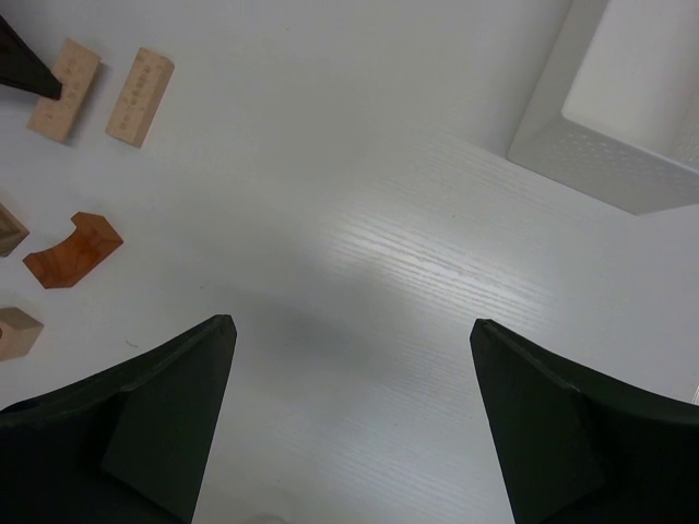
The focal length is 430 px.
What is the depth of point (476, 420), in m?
0.35
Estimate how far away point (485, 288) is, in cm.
34.8
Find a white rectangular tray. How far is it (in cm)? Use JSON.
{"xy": [628, 104], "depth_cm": 34.3}
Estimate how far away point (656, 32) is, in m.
0.34
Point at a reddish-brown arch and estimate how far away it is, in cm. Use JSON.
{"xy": [72, 249], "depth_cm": 34.3}
